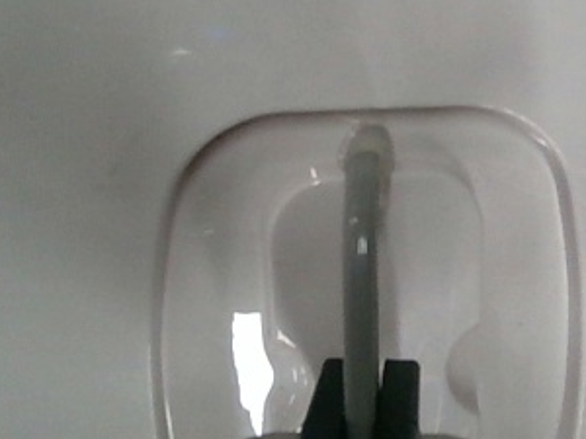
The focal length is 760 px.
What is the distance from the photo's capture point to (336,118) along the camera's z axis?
159 millimetres

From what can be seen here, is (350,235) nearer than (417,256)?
Yes

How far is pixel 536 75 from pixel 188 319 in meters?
0.09

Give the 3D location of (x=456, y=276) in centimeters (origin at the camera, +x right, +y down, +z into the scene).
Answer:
(3.6, 1.2, 16.5)

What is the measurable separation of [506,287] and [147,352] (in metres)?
0.08

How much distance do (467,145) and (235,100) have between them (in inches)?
1.98

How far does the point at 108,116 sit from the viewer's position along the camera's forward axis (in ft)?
0.52

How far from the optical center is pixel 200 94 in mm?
158

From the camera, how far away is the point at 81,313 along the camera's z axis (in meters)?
0.17

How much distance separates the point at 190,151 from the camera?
6.38 inches

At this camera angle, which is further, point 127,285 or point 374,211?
point 127,285

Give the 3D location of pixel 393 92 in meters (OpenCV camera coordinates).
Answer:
(0.021, -0.027, 0.157)

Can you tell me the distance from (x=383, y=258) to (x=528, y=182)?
36mm

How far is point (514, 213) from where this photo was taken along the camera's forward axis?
163 mm

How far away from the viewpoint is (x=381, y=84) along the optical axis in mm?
157

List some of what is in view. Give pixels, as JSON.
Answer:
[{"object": "thin clear handle", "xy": [360, 252]}]

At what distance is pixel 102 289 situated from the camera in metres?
0.17
